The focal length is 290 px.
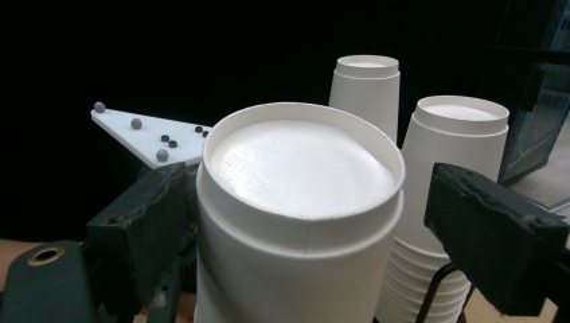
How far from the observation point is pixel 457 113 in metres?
0.205

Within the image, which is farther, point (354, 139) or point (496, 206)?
point (354, 139)

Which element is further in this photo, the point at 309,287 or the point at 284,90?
the point at 284,90

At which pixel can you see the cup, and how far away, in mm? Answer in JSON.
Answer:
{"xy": [303, 202], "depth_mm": 91}

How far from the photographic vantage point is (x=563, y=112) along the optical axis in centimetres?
157.9

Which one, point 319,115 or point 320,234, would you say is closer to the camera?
point 320,234

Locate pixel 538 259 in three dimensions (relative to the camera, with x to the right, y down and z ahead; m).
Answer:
(0.053, 0.020, 0.061)

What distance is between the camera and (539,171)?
1782 mm

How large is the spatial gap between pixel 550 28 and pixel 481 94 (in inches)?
13.01

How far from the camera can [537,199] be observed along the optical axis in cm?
153.5

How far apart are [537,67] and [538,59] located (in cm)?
30.1

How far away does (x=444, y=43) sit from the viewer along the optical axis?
1.225m

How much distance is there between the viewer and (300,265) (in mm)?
85

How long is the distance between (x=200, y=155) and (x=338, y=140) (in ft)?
0.256

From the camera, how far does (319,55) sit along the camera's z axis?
3.753 ft

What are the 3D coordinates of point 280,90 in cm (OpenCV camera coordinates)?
(-1.5, -27.0, 112.5)

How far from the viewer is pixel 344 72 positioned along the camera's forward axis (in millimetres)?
278
